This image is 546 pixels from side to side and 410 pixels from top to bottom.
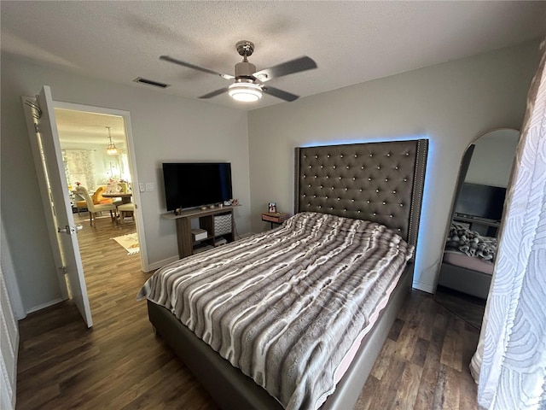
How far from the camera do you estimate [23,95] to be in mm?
2082

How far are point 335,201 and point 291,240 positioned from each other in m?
0.89

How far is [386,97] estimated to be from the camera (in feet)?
8.27

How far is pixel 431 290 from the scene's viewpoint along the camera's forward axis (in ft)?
8.19

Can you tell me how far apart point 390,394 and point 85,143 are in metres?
10.2

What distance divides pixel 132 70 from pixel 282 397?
9.60ft

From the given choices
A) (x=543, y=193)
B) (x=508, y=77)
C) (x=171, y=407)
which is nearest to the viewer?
(x=543, y=193)

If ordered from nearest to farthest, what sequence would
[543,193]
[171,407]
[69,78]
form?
[543,193] → [171,407] → [69,78]

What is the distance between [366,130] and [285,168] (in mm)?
1330

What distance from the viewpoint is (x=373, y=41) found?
1753 millimetres

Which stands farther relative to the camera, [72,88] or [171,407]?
[72,88]

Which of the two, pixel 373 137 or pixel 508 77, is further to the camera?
pixel 373 137

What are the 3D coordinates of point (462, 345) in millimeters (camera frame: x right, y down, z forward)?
(1545, 1143, 1807)

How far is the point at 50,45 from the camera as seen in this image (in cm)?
177

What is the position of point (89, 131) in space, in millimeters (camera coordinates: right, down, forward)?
(-4718, -1872, 5695)

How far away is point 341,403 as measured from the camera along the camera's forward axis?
1.15 metres

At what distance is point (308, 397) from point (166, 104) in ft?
11.2

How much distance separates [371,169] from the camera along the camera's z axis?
263 centimetres

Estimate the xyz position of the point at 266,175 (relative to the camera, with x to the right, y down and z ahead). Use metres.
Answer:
(-0.11, -0.52, 3.89)

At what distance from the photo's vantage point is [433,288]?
97.2 inches

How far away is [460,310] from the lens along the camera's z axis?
219 centimetres

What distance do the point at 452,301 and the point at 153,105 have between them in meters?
4.19
